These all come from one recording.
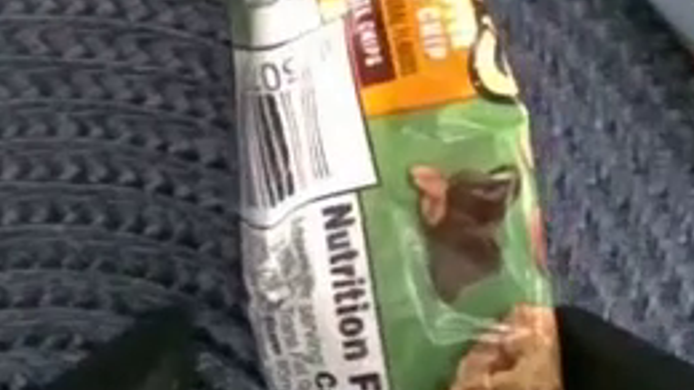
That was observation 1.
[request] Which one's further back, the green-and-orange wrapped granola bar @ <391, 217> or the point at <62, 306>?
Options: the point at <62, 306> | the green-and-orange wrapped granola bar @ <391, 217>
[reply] the point at <62, 306>
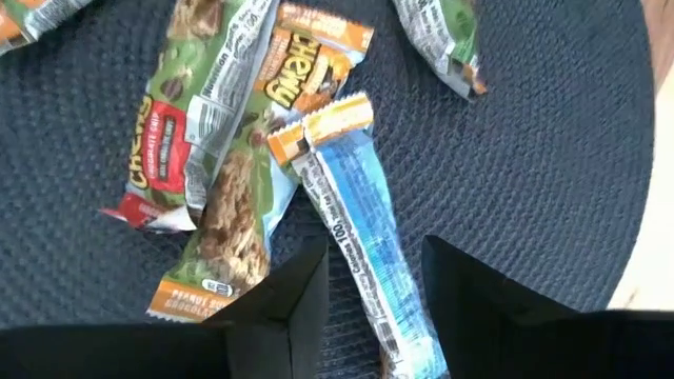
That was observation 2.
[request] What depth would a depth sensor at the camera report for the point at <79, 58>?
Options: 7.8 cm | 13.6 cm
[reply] 13.6 cm
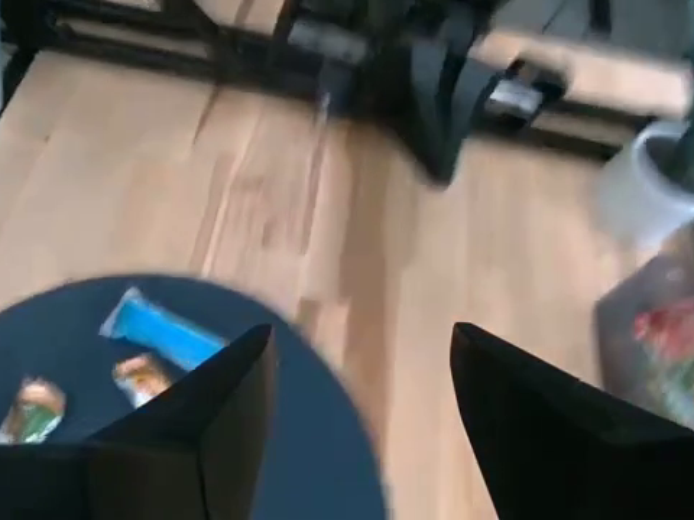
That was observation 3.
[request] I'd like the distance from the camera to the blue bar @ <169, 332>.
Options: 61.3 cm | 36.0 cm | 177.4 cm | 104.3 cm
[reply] 36.0 cm
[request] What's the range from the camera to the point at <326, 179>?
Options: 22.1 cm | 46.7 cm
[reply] 46.7 cm
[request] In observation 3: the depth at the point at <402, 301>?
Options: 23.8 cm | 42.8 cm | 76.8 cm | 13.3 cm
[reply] 42.8 cm
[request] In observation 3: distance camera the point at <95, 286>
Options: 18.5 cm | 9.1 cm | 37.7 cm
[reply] 37.7 cm
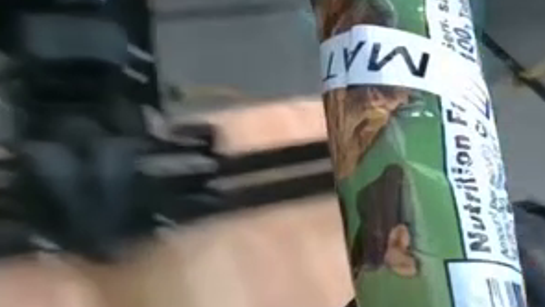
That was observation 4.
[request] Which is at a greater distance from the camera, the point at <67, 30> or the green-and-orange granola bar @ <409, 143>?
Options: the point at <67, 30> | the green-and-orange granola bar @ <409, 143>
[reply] the point at <67, 30>
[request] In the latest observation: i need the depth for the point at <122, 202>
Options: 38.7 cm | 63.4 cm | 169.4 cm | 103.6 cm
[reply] 38.7 cm
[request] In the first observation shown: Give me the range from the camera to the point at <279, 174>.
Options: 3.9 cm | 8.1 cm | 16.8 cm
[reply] 8.1 cm
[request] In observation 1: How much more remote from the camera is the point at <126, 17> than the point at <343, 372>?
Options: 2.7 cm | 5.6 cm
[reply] 2.7 cm
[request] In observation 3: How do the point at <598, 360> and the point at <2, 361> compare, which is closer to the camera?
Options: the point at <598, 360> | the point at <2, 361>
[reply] the point at <2, 361>
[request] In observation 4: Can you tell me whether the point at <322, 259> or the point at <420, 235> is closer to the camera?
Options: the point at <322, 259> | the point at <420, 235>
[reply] the point at <420, 235>
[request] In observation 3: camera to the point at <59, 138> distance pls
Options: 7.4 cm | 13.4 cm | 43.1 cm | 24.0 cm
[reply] 43.1 cm
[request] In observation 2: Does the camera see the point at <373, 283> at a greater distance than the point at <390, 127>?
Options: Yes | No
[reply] No
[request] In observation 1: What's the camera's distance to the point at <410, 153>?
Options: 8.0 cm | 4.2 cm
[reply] 8.0 cm
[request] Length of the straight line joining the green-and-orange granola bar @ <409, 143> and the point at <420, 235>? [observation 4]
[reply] 1.2 cm
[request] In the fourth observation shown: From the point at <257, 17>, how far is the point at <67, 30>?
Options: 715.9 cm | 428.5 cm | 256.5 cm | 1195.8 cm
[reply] 256.5 cm
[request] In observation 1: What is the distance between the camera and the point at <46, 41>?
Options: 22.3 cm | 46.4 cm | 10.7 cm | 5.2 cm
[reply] 10.7 cm
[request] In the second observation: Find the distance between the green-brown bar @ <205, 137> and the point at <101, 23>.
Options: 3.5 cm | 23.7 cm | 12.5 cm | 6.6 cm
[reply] 6.6 cm
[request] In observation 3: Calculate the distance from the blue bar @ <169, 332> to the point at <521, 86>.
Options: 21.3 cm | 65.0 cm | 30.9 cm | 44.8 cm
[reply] 30.9 cm
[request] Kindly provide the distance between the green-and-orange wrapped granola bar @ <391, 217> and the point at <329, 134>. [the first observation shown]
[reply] 0.9 cm
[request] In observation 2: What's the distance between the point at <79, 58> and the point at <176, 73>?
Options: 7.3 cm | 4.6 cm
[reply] 4.6 cm
